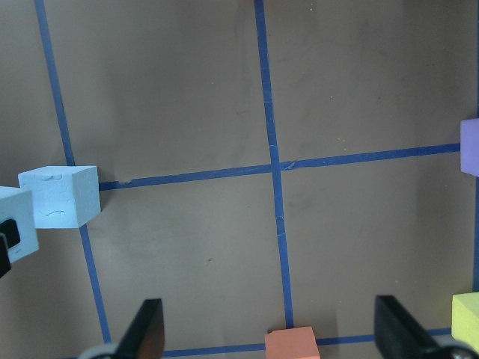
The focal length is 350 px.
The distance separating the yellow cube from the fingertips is 38 cm.
